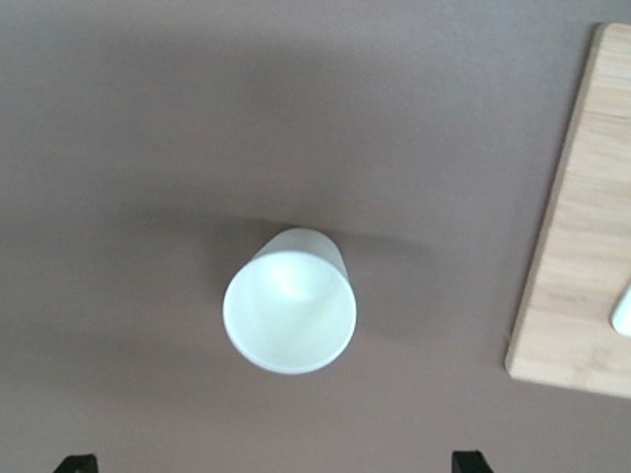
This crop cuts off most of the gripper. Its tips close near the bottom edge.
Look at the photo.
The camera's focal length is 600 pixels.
<question>In the approach direction, what's the distance between the fingertips and the cup at pixel 305,291 (millimeters)?</question>
<answer>252</answer>
<question>How big is the sideways gap from the hand to the cup at pixel 305,291, and which way (millimeters)?</question>
<answer>7 to the right</answer>
